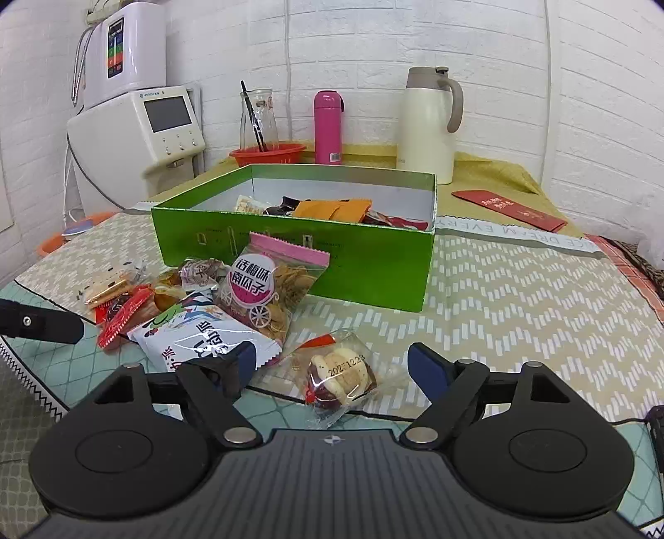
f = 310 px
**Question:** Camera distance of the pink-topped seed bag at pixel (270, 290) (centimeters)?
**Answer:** about 20.1 cm

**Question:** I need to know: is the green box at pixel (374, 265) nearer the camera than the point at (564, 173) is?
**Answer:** yes

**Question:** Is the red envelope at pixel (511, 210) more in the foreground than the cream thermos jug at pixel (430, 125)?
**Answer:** yes

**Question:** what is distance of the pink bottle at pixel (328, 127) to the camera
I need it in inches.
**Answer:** about 25.9 in

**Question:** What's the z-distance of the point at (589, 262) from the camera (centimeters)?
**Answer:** about 30.8 cm

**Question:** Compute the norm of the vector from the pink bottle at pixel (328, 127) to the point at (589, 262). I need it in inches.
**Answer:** about 23.2 in

